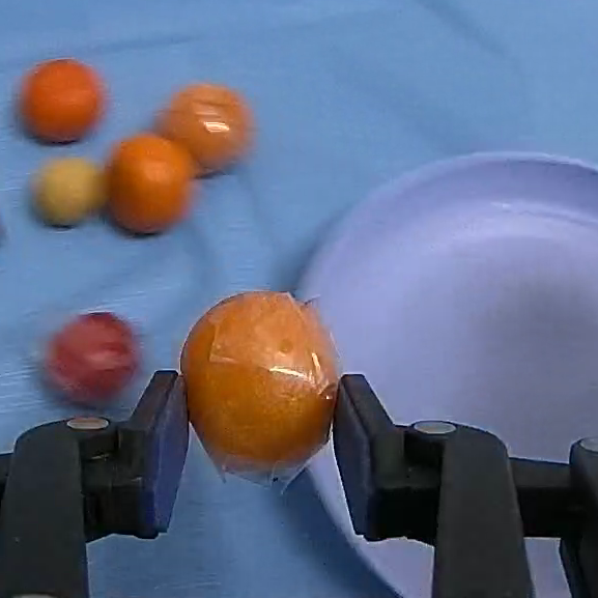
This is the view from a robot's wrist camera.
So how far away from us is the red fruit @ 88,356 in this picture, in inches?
10 in
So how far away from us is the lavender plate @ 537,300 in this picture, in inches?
11 in
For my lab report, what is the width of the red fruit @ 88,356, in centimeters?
3 cm
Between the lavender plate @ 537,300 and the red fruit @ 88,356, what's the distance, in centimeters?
17 cm
